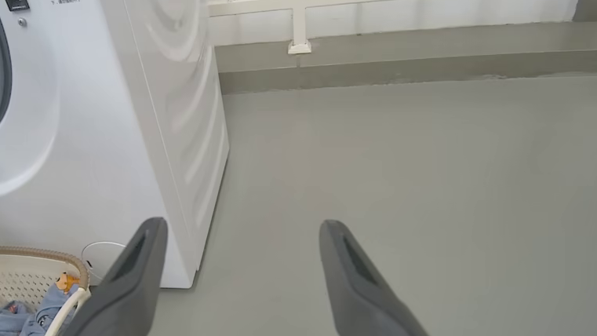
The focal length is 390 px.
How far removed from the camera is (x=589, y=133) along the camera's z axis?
91.4 centimetres

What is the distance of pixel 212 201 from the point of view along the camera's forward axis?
750 mm

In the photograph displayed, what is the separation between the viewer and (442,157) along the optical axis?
87.4cm

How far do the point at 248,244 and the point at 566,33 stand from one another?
3.591 feet

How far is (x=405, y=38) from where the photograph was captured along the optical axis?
50.25 inches

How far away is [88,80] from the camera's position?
1.243 ft

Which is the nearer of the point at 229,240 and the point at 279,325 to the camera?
the point at 279,325

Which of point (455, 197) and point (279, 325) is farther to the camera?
point (455, 197)

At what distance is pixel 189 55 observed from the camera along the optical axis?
59.6cm

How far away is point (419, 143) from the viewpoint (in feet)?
3.03

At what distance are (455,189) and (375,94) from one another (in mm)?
429

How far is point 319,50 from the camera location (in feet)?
4.08

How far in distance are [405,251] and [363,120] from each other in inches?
16.91

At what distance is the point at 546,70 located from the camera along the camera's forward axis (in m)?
1.14

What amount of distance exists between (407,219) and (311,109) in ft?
1.52

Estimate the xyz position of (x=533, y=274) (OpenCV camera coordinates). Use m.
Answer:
(0.338, 0.155, 0.626)

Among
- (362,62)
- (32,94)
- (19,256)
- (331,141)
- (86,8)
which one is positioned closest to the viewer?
(86,8)

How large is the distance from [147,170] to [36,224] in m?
0.21

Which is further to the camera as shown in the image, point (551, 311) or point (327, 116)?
point (327, 116)

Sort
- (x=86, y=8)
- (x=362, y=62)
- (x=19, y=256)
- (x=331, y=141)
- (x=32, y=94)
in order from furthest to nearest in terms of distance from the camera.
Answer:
(x=362, y=62)
(x=331, y=141)
(x=19, y=256)
(x=32, y=94)
(x=86, y=8)

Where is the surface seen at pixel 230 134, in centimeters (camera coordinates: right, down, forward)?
(-17.5, -8.9, 99.9)

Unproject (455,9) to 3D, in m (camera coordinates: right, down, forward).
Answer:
(0.482, -0.492, 1.294)

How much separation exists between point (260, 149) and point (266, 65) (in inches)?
13.56
